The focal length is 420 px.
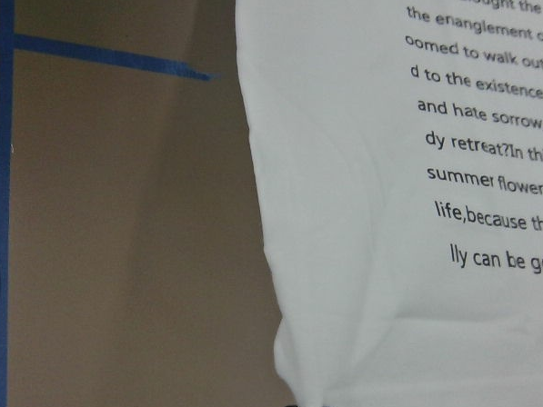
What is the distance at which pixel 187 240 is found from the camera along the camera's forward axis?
1.076 ft

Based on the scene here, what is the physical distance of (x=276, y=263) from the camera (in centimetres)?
19.0

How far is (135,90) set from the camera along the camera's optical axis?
30.0cm

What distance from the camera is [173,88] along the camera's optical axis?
11.94 inches

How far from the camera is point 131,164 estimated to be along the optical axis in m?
0.312

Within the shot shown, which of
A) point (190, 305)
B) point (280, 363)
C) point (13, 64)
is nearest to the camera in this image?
point (280, 363)

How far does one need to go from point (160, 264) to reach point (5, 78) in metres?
0.167

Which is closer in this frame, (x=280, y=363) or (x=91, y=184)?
(x=280, y=363)

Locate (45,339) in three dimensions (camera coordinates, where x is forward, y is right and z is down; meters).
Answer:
(0.332, -0.176, 0.106)

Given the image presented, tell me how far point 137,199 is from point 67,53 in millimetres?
110

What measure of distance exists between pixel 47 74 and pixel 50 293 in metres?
0.161

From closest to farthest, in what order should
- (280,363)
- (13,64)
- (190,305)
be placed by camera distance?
1. (280,363)
2. (13,64)
3. (190,305)

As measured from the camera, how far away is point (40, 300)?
0.325 m

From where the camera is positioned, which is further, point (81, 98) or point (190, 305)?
point (190, 305)

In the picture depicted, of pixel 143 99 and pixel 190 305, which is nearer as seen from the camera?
pixel 143 99

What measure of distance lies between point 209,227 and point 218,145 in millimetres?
63

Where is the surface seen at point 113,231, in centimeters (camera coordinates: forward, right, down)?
(32.0, -11.9, 2.1)

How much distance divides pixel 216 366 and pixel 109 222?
5.86 inches

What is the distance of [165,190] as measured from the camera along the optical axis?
1.048ft

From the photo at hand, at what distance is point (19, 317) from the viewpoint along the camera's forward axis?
0.326m

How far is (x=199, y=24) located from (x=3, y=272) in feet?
0.734

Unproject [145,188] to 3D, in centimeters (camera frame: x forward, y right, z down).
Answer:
(31.7, -9.4, -1.1)

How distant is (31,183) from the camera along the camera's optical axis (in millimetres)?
308
